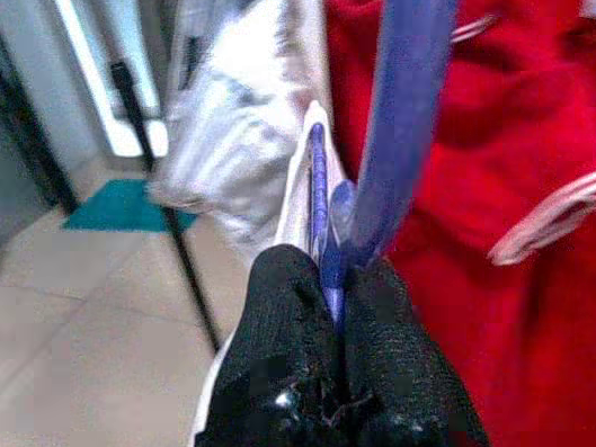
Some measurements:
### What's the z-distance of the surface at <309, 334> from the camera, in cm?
7

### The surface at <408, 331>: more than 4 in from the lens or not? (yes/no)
no

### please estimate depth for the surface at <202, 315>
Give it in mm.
718

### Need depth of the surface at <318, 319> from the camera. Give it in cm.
7

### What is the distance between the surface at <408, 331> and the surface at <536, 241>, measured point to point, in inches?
10

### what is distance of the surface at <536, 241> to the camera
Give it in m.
0.27

